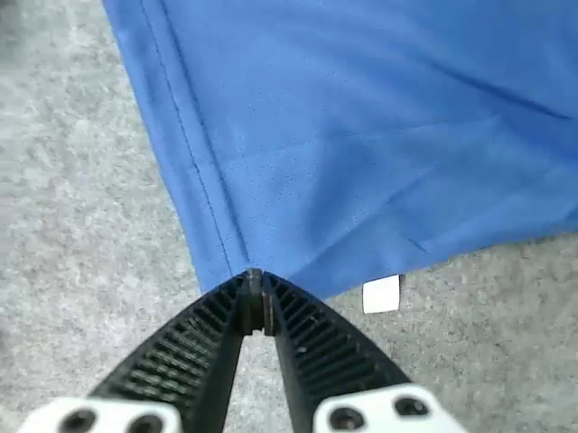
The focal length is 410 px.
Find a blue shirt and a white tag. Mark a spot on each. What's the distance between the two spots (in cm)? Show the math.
Blue shirt: at (360, 134), depth ≈ 15.2 cm
White tag: at (381, 294), depth ≈ 16.4 cm
Gap across the image ≈ 6.2 cm
Depth gap = 16.4 - 15.2 = 1.2 cm
Distance = √(gap across the image² + depth gap²) = √(6.2² + 1.2²) = 6.3 cm
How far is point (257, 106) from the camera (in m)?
0.15
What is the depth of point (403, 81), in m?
0.15
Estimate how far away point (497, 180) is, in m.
0.15
